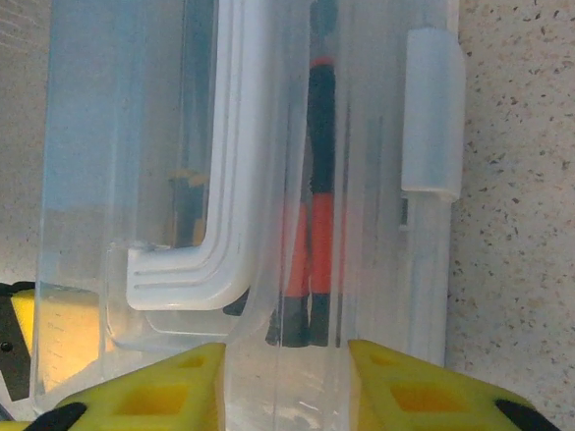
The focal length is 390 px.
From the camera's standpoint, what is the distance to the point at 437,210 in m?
0.180

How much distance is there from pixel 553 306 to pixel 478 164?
6.9 centimetres

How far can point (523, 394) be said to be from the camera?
0.165 m

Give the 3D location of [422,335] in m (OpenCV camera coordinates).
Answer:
(0.063, 0.056, 0.181)

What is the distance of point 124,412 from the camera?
0.063 m

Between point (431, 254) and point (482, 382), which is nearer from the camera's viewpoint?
point (482, 382)

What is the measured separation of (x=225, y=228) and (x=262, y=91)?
0.038 meters

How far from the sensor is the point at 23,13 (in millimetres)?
488

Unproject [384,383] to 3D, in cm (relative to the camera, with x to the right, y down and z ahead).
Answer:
(1.7, 3.0, 6.9)

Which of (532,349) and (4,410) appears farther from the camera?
(4,410)

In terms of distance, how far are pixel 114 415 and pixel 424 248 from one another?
0.508 ft

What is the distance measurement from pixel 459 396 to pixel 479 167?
13.9cm

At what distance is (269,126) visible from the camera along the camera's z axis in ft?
0.350

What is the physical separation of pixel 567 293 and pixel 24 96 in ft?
1.886

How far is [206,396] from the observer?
0.065 meters

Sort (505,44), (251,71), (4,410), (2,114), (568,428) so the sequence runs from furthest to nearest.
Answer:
(2,114) → (4,410) → (505,44) → (568,428) → (251,71)

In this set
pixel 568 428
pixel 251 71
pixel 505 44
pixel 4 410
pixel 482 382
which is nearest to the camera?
pixel 482 382

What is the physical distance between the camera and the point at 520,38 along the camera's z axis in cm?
17.3

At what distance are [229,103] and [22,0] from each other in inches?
22.17

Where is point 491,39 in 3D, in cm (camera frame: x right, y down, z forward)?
(9.5, -8.2, 18.0)

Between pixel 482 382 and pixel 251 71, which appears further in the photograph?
pixel 251 71

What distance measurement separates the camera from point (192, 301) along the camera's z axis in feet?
0.367

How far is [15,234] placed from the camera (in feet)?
1.536
